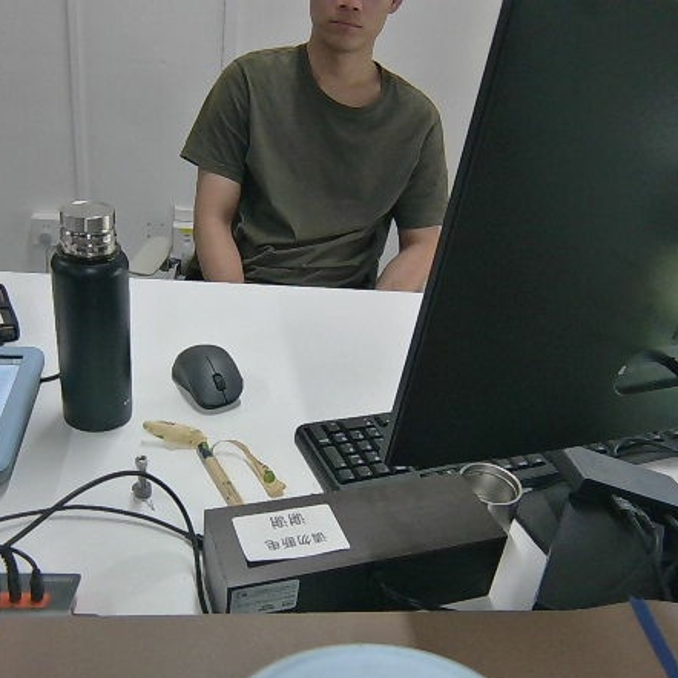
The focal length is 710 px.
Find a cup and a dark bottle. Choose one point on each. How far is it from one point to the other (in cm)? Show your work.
Cup: pixel (493, 483), depth ~ 65.2 cm
Dark bottle: pixel (91, 279), depth ~ 64.3 cm
Difference in the image plane ~ 41.1 cm
Depth difference = 65.2 - 64.3 = 0.9 cm
Distance = sqrt(difference in the image plane**2 + depth difference**2) = sqrt(41.1**2 + 0.9**2) = 41.1 cm
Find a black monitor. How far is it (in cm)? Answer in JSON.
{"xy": [618, 218], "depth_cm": 43.7}
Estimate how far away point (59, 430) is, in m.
0.724
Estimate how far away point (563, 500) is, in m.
0.696
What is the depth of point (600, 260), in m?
0.452
